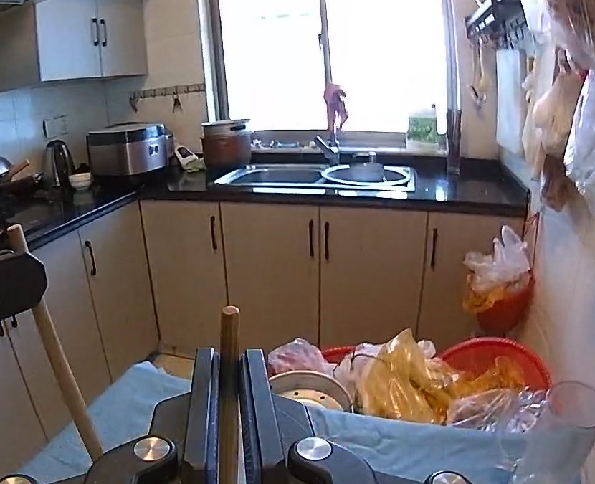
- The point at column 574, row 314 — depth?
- 0.81 m
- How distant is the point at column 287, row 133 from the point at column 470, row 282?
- 1.21 m
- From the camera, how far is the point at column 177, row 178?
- 1.80 m
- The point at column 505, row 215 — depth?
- 1.31 m
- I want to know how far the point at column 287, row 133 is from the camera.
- 2.09 m
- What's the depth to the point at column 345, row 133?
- 1.98 m
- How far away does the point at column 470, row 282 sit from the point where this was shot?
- 1.23 m
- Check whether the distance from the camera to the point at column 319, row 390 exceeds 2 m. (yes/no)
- no
